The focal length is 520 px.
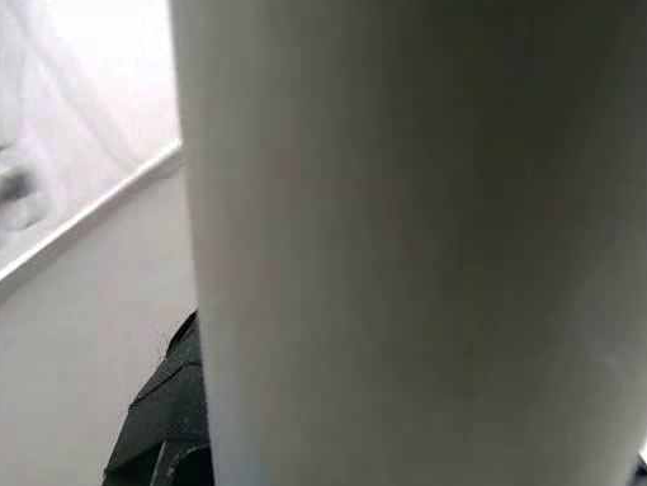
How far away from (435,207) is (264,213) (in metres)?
0.015

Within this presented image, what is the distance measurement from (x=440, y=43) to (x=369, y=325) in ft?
0.081

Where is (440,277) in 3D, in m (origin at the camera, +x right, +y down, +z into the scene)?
(0.010, 0.003, 0.044)

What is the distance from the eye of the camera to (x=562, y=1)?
0.036 metres

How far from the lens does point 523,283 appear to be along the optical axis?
0.045 metres

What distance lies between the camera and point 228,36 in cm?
4.2

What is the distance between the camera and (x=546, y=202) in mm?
42

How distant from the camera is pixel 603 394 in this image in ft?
0.173

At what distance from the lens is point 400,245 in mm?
44

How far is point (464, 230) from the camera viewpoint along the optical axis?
42mm

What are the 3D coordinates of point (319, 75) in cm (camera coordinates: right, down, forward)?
(0.0, -1.3, 4.0)

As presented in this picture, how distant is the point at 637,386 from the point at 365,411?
29 mm

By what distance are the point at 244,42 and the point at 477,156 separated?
21 millimetres

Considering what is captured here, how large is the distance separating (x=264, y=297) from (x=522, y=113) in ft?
0.091

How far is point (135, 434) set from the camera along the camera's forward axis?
6.5cm

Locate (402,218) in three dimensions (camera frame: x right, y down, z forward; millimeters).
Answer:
(7, -2, 43)

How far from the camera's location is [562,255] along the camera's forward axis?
4.4cm
